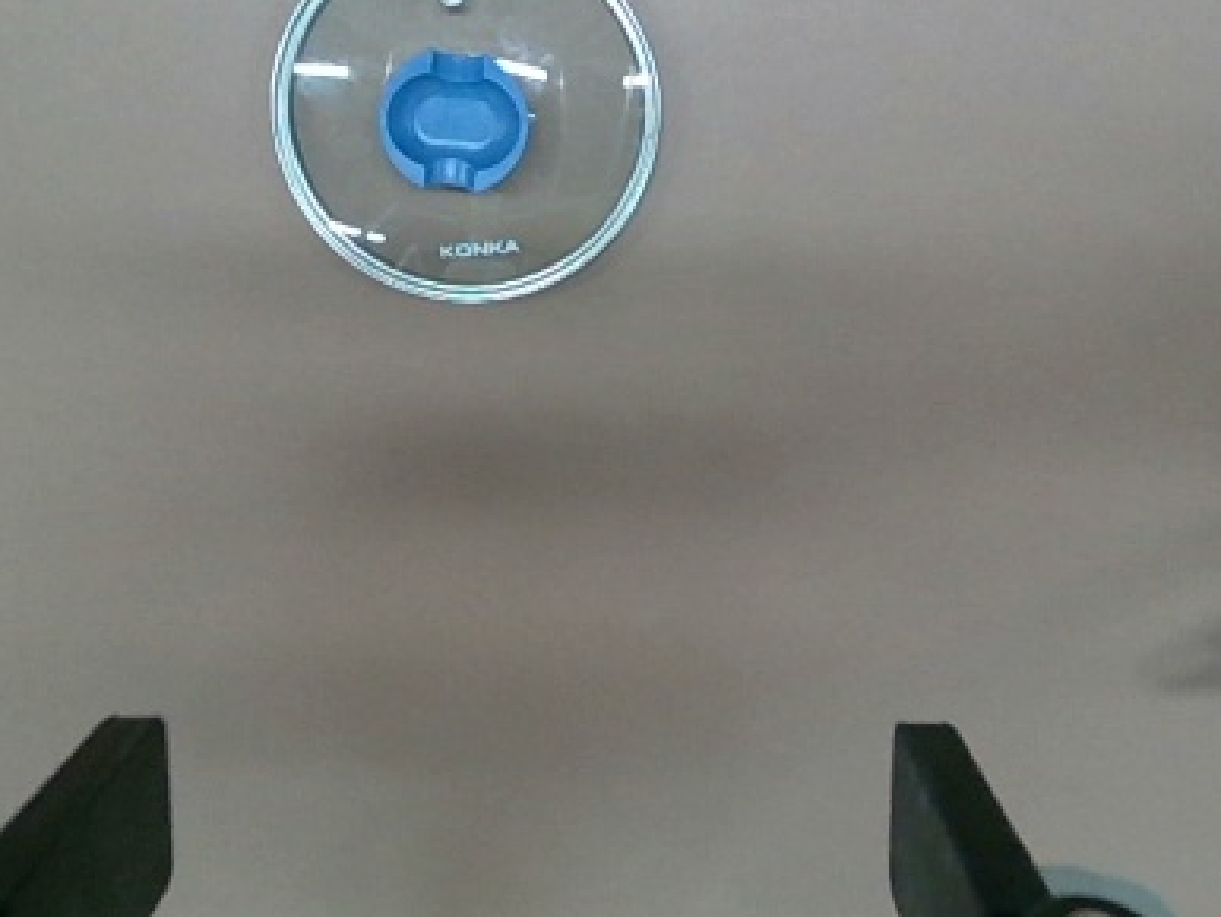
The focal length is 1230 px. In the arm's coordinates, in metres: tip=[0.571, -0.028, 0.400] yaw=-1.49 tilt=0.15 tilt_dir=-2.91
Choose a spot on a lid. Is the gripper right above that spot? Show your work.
Lid: at (466, 86)
Going straight down, the gripper lands at: (569, 207)
Offset right in the picture ≈ -0.039 m
Offset up in the picture ≈ 0.059 m
Picture right, in the arm's axes = (cos(yaw), sin(yaw)) = (cos(-1.49), sin(-1.49)) = (0.081, -0.997)
Picture up, in the arm's axes = (-sin(yaw), cos(yaw)) = (0.997, 0.081)
Move = offset right * picture right + offset up * picture up = -0.039 * (0.081, -0.997) + 0.059 * (0.997, 0.081) = (0.056, 0.044) m
Target = tip + move = (0.571, -0.028) + (0.056, 0.044) = (0.627, 0.016) m
Distance to move = sqrt(0.056^2 + 0.044^2) = 0.071 m
Lined up (within 0.02 m)? 0.071 >= 0.02, so no
